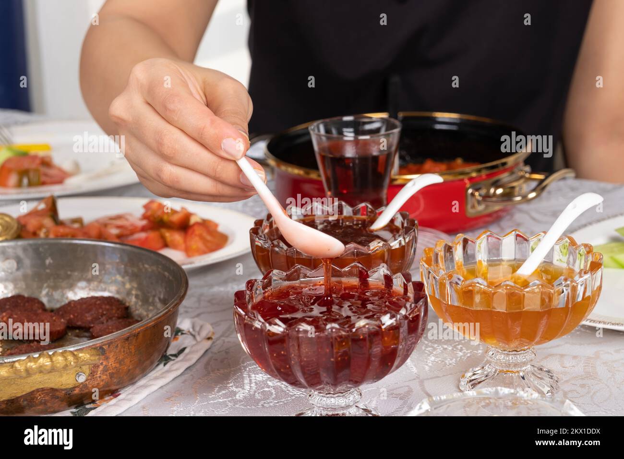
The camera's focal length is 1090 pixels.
- Work out how far the white plastic spoon at (291, 226) is from the camera's viewpoint.
- 24.7in
- Of the two, the glass bowl of strawberry jam at (331, 331) and the clear tea glass, which one is farther back?
- the clear tea glass
- I want to know how far the white spoon in honey at (555, 235) is from the camera.
- 24.9in
- Find the depth of pixel (377, 197).
- 31.9in
- What is the distance between the camera and the sucuk slice at (91, 311)?
- 26.5in
- Could you figure out which of pixel (338, 299) and pixel (52, 175) is farther away?
- pixel (52, 175)
